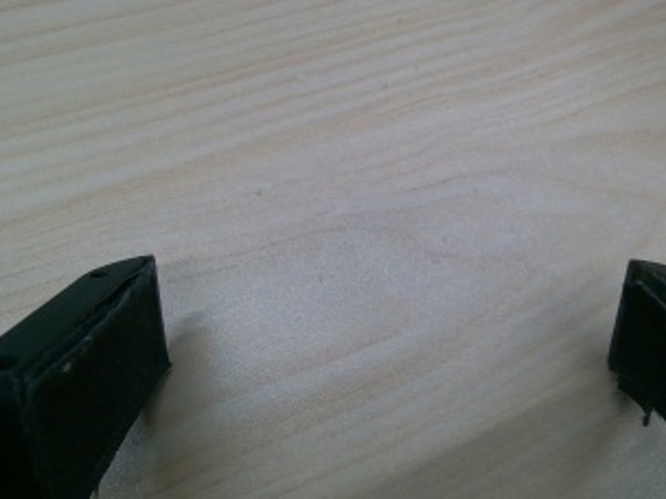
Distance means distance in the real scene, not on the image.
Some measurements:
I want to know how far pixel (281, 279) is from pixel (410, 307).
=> Close to 2.9 cm.
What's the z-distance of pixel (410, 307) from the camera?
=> I'd say 10.3 cm.
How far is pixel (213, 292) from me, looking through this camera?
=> 10.6 cm or so.
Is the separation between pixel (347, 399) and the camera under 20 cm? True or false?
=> true
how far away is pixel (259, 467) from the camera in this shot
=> I'd say 8.9 cm.
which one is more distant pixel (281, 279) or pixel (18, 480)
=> Pixel (281, 279) is deeper.
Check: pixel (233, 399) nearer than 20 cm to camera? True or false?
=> true
